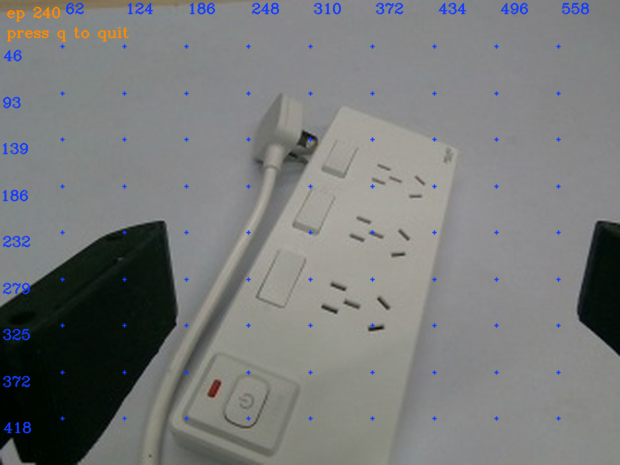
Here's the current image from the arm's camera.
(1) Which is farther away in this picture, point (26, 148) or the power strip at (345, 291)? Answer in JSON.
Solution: {"value": "point (26, 148)"}
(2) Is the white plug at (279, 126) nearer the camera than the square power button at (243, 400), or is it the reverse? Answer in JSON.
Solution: {"value": "square power button"}
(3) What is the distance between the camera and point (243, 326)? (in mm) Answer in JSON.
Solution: {"value_mm": 184}
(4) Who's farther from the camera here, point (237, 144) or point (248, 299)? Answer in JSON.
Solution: {"value": "point (237, 144)"}
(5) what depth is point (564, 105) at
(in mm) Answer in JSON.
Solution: {"value_mm": 360}
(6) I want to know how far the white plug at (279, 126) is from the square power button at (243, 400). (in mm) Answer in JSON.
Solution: {"value_mm": 151}
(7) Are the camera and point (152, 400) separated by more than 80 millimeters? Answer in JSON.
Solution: {"value": true}
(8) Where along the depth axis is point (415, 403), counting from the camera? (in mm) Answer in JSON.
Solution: {"value_mm": 198}
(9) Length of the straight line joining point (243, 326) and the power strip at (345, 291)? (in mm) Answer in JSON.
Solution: {"value_mm": 50}
